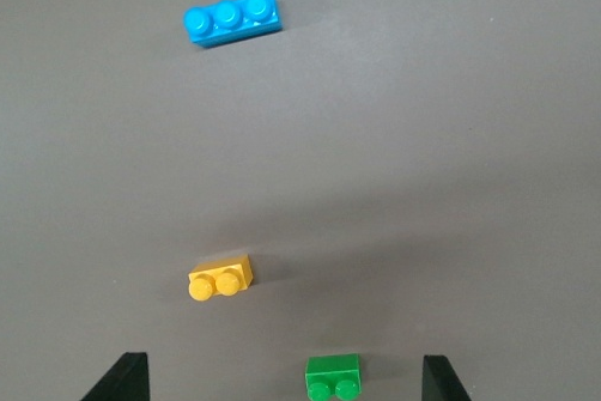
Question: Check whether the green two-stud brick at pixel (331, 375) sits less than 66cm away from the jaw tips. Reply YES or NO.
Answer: YES

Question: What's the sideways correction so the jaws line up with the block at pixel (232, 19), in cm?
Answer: 7.5 to the left

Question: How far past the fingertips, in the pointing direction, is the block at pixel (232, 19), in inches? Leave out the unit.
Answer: 12.6

